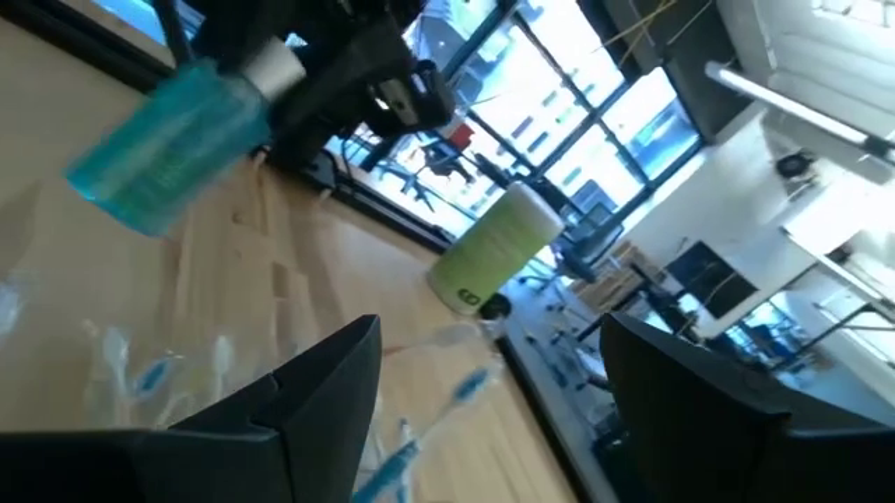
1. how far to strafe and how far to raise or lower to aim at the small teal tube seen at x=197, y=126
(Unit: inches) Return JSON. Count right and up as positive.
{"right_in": -4.1, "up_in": 1.6}
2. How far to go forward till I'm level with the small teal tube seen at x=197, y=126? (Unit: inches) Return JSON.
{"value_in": 2.9}
